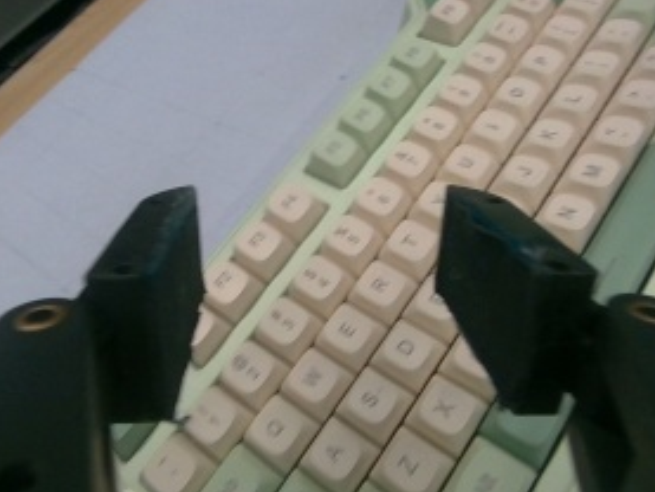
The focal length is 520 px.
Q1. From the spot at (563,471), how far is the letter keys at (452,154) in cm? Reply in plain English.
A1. Straight-line distance, the spot at (563,471) to the letter keys at (452,154): 10.9 centimetres.

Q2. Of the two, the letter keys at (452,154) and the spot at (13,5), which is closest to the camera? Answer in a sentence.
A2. Of the letter keys at (452,154) and the spot at (13,5), the one in front from the camera's view is the letter keys at (452,154).

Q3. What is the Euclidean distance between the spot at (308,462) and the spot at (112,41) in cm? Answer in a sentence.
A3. The real-world distance between the spot at (308,462) and the spot at (112,41) is approximately 33.6 centimetres.

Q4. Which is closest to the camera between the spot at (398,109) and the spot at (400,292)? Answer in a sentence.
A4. Between the spot at (398,109) and the spot at (400,292), the lens is nearest to the spot at (400,292).

